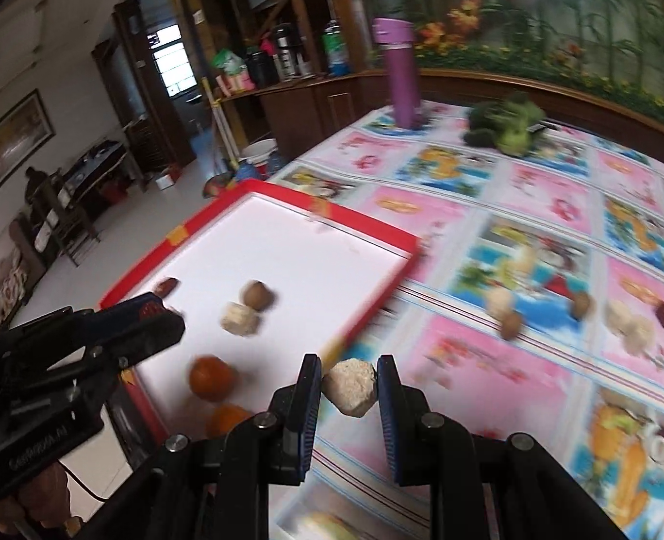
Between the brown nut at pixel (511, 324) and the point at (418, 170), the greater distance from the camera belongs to the point at (418, 170).
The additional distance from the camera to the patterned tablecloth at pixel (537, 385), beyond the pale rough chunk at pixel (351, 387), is 5.3 cm.
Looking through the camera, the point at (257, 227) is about 34.3 cm away.
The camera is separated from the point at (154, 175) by 339.9 cm.
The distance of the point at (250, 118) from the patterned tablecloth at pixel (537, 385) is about 224.4 cm.
